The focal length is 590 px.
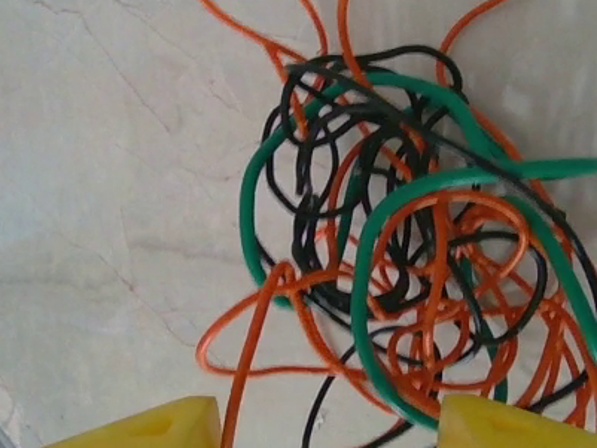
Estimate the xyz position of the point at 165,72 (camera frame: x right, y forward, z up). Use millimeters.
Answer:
(-43, 190, 49)

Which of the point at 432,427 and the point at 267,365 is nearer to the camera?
the point at 432,427

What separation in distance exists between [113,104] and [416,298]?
13.3 centimetres

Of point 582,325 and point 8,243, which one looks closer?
point 582,325

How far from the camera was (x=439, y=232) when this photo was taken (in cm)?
12.0

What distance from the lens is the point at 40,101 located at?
9.20 inches

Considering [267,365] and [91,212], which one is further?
[91,212]

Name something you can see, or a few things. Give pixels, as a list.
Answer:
- cables (423, 279)

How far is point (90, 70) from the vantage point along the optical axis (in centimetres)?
21.2

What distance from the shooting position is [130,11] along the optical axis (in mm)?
193

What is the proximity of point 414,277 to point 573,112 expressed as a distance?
50 mm

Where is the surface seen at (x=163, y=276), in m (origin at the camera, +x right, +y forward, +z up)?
(-0.049, 0.214, -0.019)

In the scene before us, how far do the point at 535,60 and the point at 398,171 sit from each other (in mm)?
38

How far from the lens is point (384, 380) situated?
0.113m

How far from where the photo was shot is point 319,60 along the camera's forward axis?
0.490 feet

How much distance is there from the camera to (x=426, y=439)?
0.163m

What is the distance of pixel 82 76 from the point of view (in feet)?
0.706

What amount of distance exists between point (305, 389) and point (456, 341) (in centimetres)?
5.9
